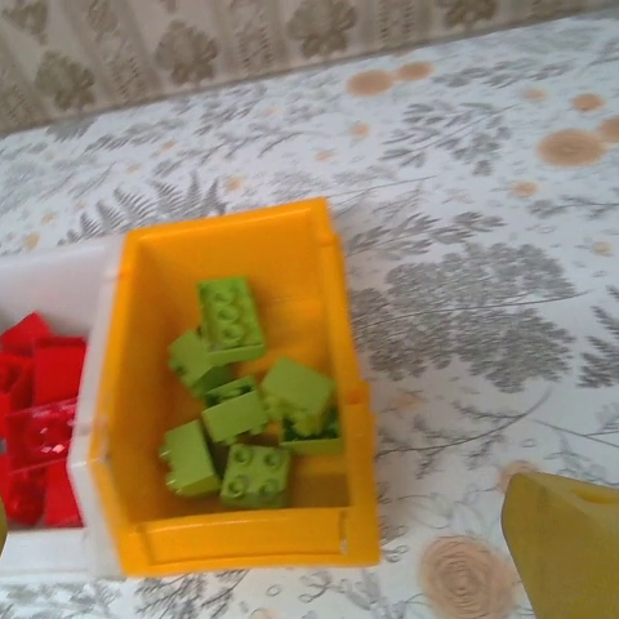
Hey, can you tell me if the orange-yellow bin at (230, 542) is wider than 0.07 m? Write 1 for yes and 0 for no.
1

Where the green legos at (244, 400) currently is, that's where the orange-yellow bin at (230, 542) should go; what's the move in the camera's left/right, up/down and forward/back directions? No need to be exact.
0.01 m to the right; 0.05 m up; 0.04 m forward

To put the red legos at (25, 400) where the orange-yellow bin at (230, 542) is, should it go right or left in the photo?
Right

Which way does the red legos at (25, 400) have to go in the picture to reach the orange-yellow bin at (230, 542)? Up or down?
Down

